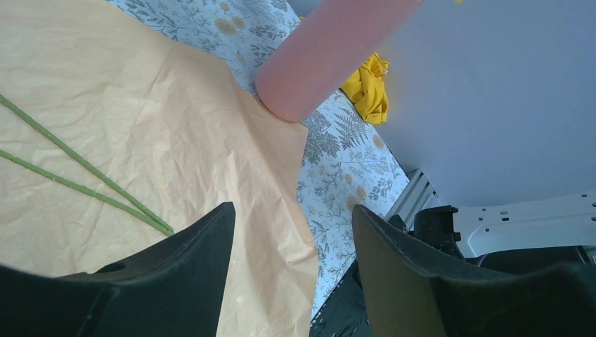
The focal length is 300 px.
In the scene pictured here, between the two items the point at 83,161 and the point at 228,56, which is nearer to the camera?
the point at 83,161

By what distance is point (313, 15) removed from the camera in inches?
16.94

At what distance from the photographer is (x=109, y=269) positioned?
0.073 metres

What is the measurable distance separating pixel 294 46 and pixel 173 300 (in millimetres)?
439

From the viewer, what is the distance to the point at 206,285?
103 mm

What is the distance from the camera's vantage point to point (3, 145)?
0.927ft

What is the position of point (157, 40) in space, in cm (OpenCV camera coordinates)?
(-20.8, -19.3, 43.8)

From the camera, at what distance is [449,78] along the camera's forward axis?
666 millimetres

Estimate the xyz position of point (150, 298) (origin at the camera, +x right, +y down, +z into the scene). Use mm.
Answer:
(-32, 27, 64)

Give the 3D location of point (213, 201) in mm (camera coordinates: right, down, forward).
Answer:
(-107, 37, 374)

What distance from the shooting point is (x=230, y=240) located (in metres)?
0.140

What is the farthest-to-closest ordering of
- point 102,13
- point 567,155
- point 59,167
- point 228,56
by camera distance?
point 567,155, point 228,56, point 102,13, point 59,167

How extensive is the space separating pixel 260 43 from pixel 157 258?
0.581 m

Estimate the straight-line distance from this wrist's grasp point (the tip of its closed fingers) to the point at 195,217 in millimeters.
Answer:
249

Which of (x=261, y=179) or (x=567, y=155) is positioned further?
(x=567, y=155)

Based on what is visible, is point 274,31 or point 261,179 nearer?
point 261,179

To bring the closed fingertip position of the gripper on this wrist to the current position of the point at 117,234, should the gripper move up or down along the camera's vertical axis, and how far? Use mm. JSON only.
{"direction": "down", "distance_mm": 46}

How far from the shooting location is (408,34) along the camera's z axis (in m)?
0.674

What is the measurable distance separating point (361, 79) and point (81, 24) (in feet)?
1.698

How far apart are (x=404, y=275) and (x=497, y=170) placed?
0.747 m

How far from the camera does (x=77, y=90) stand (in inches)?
13.47

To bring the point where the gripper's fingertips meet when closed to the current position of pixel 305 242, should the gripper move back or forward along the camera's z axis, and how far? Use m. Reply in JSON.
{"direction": "forward", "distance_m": 0.237}

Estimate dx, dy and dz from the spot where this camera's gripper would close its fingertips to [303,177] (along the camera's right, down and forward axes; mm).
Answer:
(10, -8, 364)

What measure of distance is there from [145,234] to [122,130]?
5.07 inches

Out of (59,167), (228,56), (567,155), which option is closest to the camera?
(59,167)

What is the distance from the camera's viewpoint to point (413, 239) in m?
0.097

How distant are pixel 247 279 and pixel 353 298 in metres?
0.189
